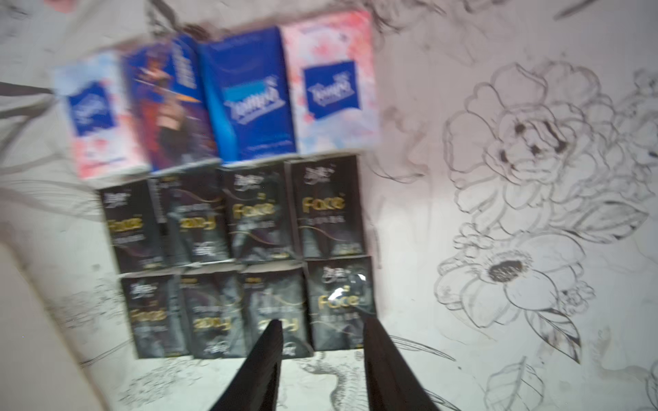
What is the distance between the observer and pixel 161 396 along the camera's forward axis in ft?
0.691

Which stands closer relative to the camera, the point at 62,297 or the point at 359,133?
the point at 359,133

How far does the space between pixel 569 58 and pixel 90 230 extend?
0.382 m

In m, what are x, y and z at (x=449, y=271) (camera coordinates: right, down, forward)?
(0.093, 0.048, 0.171)

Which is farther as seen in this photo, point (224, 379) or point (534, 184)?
point (224, 379)

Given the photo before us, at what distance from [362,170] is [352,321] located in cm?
9.9

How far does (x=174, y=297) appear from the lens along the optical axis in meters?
0.173

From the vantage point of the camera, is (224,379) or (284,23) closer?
(284,23)

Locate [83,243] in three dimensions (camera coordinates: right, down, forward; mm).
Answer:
(-211, 35, 203)

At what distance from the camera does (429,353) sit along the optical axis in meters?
0.179

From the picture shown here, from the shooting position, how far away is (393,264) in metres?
0.174

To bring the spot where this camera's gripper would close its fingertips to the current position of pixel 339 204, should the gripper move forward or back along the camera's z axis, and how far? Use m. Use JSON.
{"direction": "forward", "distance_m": 0.055}

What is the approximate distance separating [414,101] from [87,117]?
0.741 ft

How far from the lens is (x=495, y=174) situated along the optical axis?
0.161 metres

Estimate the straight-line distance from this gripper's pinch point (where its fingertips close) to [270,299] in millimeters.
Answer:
78

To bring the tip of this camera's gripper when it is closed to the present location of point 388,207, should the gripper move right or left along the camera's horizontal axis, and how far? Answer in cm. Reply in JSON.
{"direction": "right", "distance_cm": 4.7}

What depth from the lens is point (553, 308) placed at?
166 millimetres

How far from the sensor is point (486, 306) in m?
0.171

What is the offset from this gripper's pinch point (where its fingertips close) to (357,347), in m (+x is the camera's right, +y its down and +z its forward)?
(0.023, 0.044, 0.066)

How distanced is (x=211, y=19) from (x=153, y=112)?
0.261 ft

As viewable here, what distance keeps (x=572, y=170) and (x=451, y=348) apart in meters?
0.145

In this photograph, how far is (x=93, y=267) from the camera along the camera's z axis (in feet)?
0.671

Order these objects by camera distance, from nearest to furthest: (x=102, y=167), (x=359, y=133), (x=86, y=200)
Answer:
(x=359, y=133) < (x=102, y=167) < (x=86, y=200)

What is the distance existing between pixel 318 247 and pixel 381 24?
0.489ft

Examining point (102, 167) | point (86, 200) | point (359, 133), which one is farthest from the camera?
point (86, 200)

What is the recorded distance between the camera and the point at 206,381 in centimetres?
20.4

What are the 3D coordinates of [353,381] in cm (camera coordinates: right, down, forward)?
(2.4, 13.7, 18.8)
